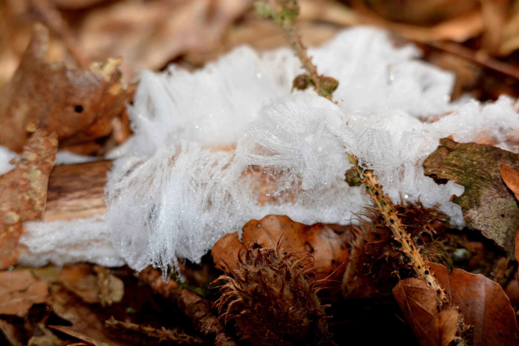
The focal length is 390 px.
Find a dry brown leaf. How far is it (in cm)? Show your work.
Pixel: (289, 240)
Edges: (218, 240), (347, 249)
Size in pixels = √((347 − 218)² + (249 − 240)²) = 129 px
Real size ≈ 2.7 cm
Depth = focal length × real size / size in pixels = 390 × 2.7 / 129 = 8.2 cm
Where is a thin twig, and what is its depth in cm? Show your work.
Pixel: (401, 235)
Edges: (364, 172), (444, 302)
Size in pixels = √((444 − 364)² + (302 − 172)²) = 153 px
Real size ≈ 2.9 cm
Depth = focal length × real size / size in pixels = 390 × 2.9 / 153 = 7.4 cm
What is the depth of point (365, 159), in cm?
7.7
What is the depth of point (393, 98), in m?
0.106
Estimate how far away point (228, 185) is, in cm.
8.5
